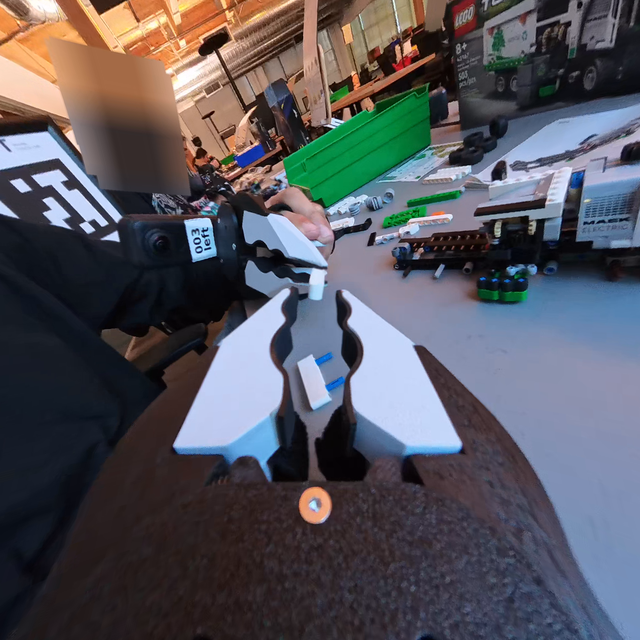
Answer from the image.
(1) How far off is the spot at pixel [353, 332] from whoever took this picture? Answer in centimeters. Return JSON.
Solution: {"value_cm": 10.1}
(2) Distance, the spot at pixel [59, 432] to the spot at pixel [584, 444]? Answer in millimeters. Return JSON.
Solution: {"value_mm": 379}
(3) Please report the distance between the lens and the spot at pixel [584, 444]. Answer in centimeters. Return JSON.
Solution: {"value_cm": 12.6}
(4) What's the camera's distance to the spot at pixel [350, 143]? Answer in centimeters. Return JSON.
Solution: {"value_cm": 51.5}
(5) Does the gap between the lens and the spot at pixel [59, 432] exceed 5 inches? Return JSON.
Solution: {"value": true}
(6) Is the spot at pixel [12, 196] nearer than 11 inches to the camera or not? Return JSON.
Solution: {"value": false}
